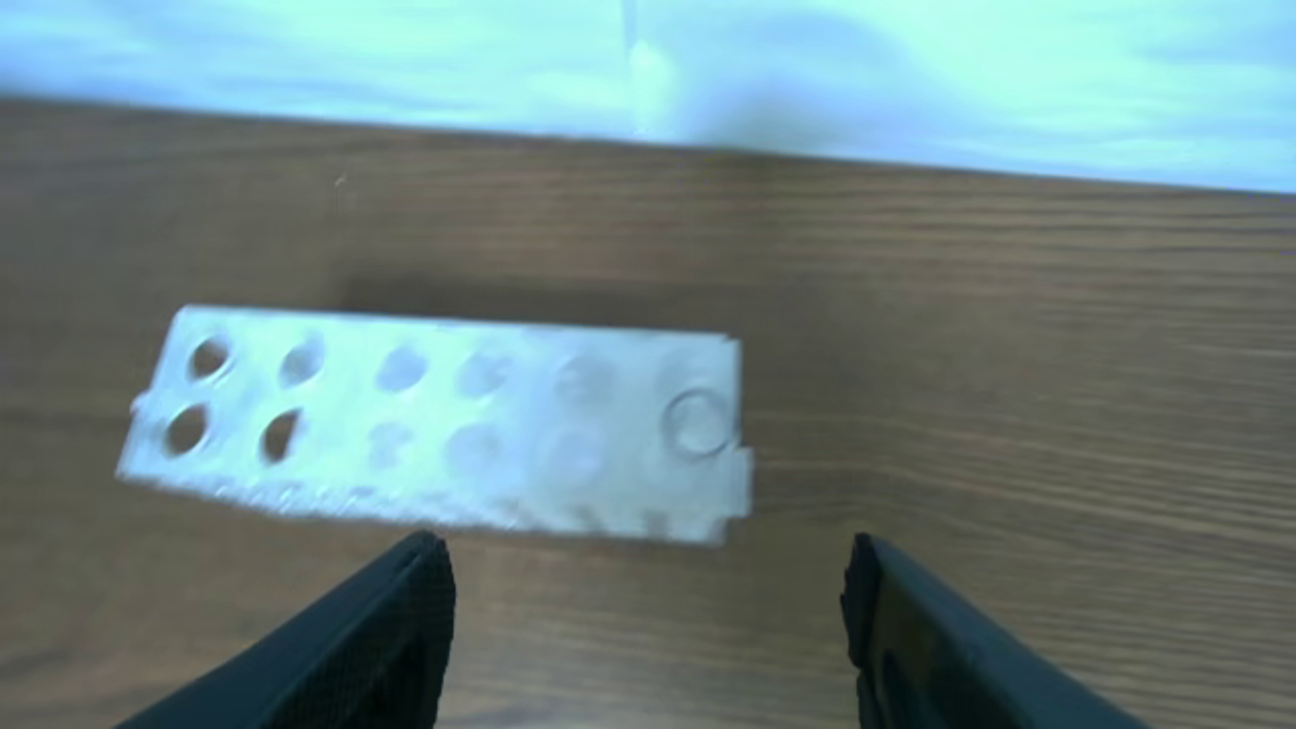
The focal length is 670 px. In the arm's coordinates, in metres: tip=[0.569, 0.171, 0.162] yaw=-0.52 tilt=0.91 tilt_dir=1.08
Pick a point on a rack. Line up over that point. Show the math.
Rack: at (438, 414)
Where the gripper would land: (659, 627)
Gap right in the image ≈ -0.065 m
Gap up in the image ≈ 0.053 m
Image right, in the arm's axes = (cos(yaw), sin(yaw)) = (cos(-0.52), sin(-0.52)) = (0.868, -0.497)
Image up, in the arm's axes = (-sin(yaw), cos(yaw)) = (0.497, 0.868)
Move = gap right × image right + gap up × image up = -0.065 × (0.868, -0.497) + 0.053 × (0.497, 0.868) = (-0.030, 0.078) m
Target = tip + move = (0.569, 0.171) + (-0.030, 0.078) = (0.539, 0.249) m
Length of the move = √((-0.030)² + 0.078²) = 0.084 m
Lined up before the move (within 0.02 m)? 0.084 ≥ 0.02, so no
